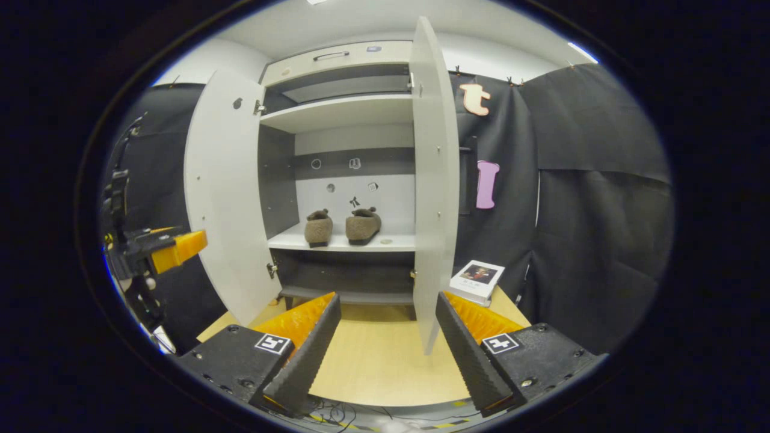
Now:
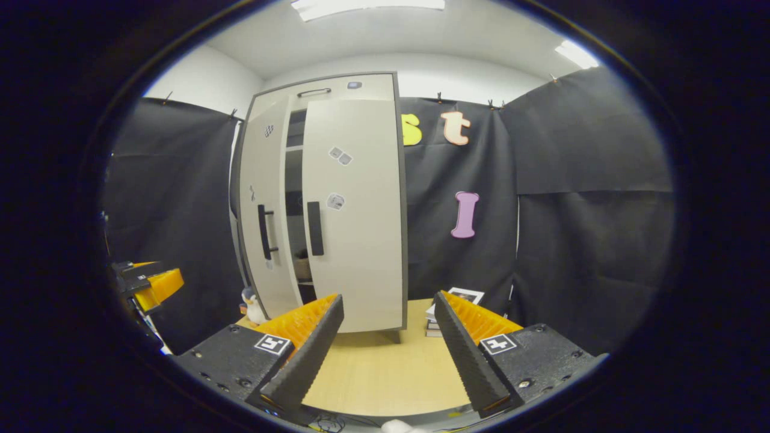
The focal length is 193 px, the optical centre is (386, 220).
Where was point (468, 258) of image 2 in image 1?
[487, 230]
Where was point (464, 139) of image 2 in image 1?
[484, 110]
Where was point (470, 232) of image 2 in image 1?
[490, 203]
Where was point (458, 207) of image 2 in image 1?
[478, 176]
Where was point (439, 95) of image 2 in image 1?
[457, 68]
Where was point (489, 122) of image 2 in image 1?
[509, 97]
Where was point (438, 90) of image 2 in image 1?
[456, 64]
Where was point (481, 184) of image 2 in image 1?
[501, 155]
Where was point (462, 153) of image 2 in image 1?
[483, 124]
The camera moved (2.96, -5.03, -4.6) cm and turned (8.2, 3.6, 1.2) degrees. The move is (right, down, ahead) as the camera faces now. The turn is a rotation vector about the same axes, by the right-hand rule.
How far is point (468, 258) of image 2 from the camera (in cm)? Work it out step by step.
In image 1: (487, 230)
Lens distortion: too large to triangulate
Depth: about 103.7 cm
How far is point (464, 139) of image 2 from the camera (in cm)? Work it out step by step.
In image 1: (484, 110)
Lens distortion: too large to triangulate
Depth: about 104.6 cm
